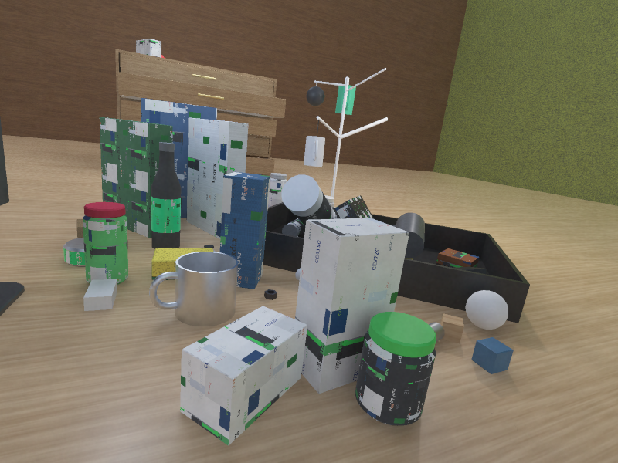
1. In three-dimensional space, how far apart are the mug at pixel column 314, row 151 and the cube at pixel column 452, row 328? Report lengths in millimetres. Leave out the unit.
796
2. Need the closer of the spot at pixel column 96, row 283 and the spot at pixel column 249, row 170 to the camera.
spot at pixel column 96, row 283
3. Roughly how much farther back than the cube at pixel column 452, row 328 is the spot at pixel column 220, row 102? Report lengths in millimetres. Leave out the unit.
1378
4. Would you say the mug at pixel column 314, row 151 lies more than 700 millimetres from where the camera is? Write 1 for yes and 0 for no.
1
5. Which of the two, the spot at pixel column 467, row 269 or the box at pixel column 209, row 166, is further from the camera?
box at pixel column 209, row 166
